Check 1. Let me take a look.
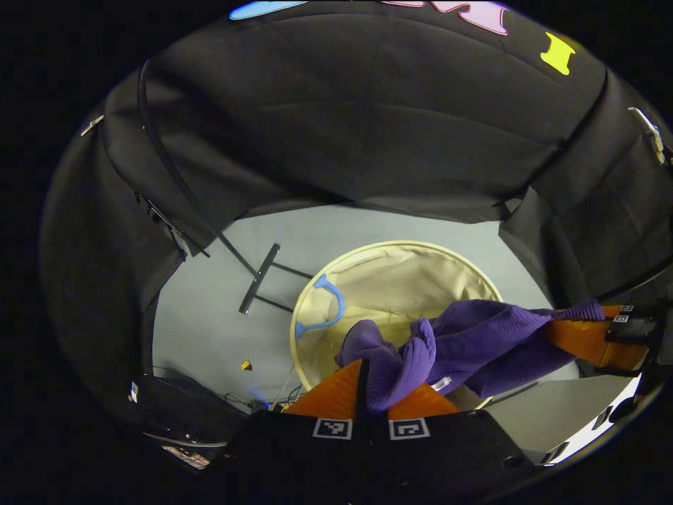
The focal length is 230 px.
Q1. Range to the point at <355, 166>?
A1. 25.5 inches.

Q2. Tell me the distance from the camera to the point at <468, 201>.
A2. 27.6 inches.

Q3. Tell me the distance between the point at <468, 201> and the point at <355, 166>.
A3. 17.4 inches.

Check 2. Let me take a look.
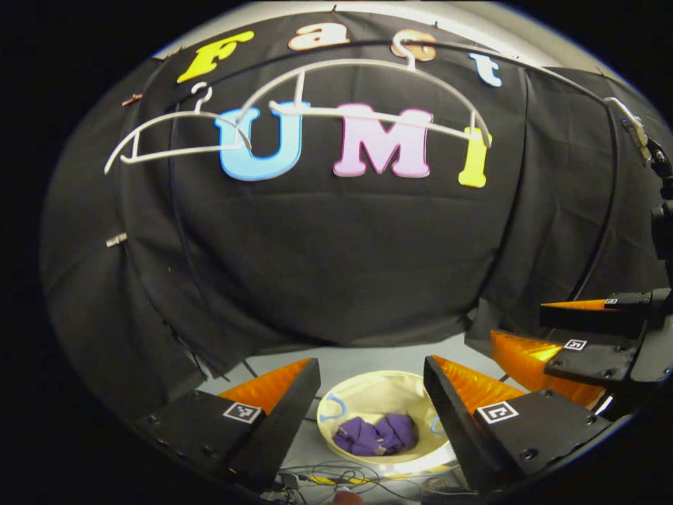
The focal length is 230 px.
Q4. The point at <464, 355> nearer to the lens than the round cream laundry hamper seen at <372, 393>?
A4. Nope.

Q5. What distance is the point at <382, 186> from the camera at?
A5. 29.2 inches.

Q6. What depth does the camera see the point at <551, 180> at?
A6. 23.4 inches.

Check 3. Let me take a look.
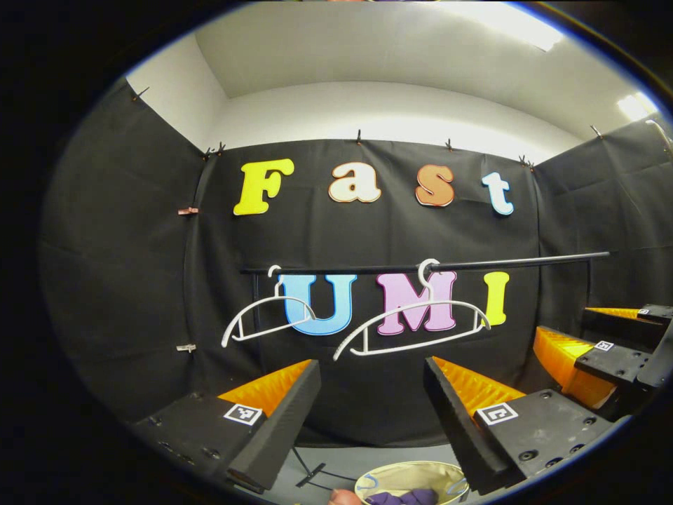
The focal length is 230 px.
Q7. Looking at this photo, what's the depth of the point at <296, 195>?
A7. 40.0 inches.

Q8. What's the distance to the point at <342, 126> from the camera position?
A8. 45.7 inches.

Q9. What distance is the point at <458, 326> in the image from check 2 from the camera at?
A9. 42.2 inches.

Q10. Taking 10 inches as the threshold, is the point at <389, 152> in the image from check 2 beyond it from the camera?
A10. Yep.

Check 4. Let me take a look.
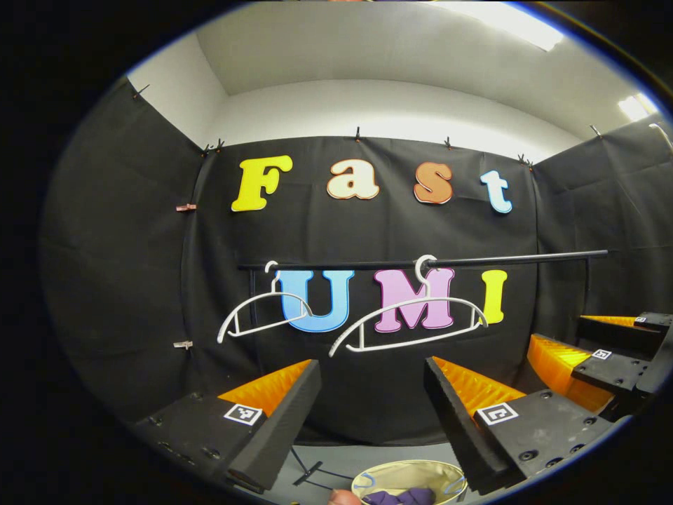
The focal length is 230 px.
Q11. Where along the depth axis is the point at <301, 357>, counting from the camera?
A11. 36.7 inches.

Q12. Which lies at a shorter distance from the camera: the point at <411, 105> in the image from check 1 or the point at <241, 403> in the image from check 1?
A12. The point at <411, 105> in the image from check 1.

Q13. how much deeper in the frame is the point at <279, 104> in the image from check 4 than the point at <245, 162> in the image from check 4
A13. 6.6 inches.

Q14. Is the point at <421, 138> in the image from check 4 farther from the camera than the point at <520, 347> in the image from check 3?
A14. Yep.

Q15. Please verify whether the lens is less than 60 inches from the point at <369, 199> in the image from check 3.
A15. Yep.

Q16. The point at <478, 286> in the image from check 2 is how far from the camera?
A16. 41.4 inches.

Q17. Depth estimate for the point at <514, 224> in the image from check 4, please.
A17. 34.4 inches.

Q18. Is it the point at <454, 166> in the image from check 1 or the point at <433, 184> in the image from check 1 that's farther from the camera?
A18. The point at <433, 184> in the image from check 1.

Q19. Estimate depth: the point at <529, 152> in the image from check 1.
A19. 17.2 inches.

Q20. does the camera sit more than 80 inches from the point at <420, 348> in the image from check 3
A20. Nope.

